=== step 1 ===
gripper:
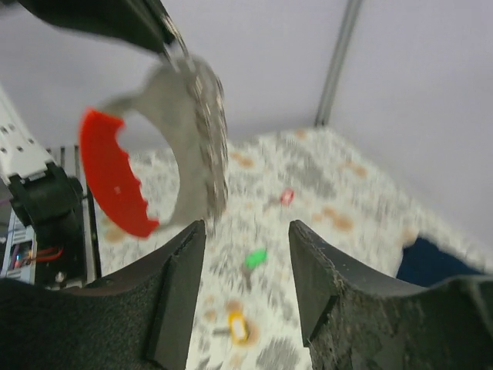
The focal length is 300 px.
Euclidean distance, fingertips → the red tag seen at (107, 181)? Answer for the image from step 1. about 77 mm
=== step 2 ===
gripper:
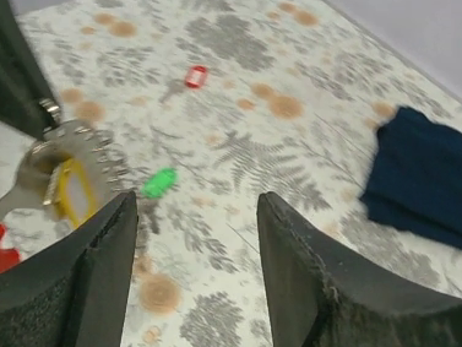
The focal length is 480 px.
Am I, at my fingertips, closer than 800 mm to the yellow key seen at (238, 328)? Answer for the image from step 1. yes
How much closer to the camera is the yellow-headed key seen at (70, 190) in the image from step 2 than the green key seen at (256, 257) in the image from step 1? 340 mm
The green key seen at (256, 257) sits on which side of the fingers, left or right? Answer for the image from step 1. right
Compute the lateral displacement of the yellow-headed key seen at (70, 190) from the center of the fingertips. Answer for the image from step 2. left: 53 mm
